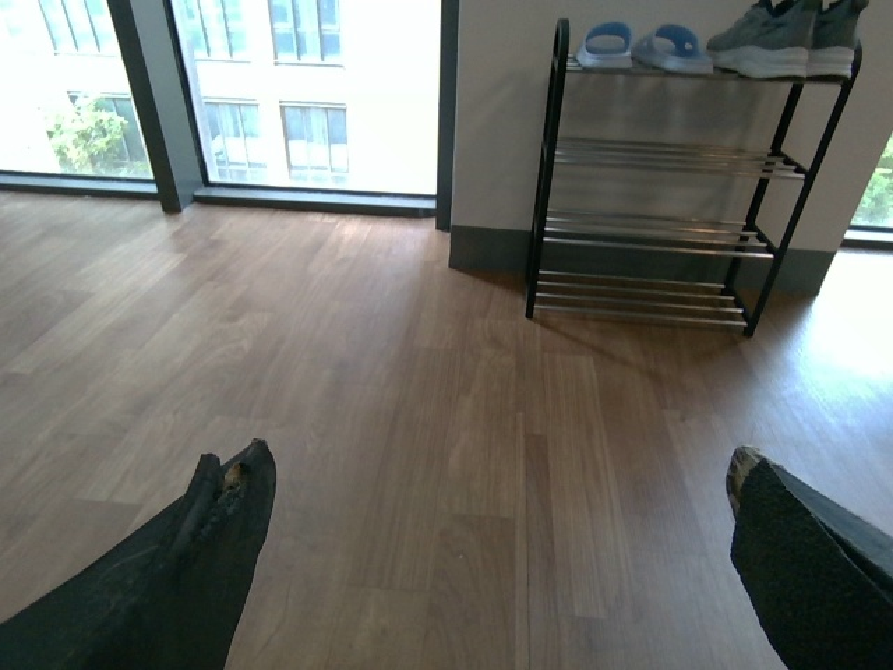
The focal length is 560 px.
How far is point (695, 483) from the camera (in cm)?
78.6
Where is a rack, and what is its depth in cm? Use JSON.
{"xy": [730, 243], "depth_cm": 122.2}
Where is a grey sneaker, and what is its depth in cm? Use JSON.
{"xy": [768, 45], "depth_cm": 86.0}
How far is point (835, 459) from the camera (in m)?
0.826
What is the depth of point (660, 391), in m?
0.959
